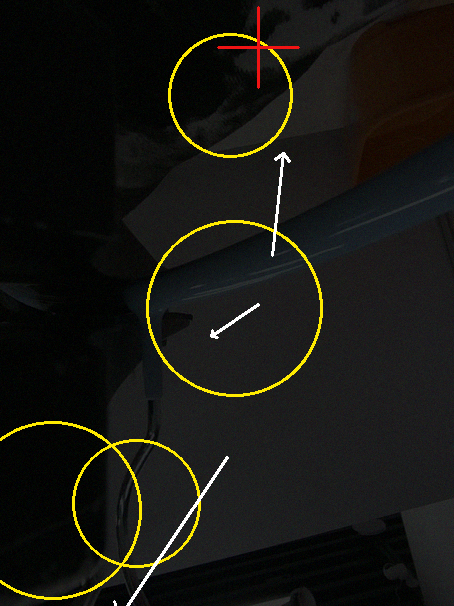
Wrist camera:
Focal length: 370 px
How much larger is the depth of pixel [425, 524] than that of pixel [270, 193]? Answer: approximately 125 centimeters
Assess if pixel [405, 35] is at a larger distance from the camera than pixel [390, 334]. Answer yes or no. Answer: no
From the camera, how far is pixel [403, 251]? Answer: approximately 93 centimeters
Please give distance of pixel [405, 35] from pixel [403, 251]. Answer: approximately 48 centimeters
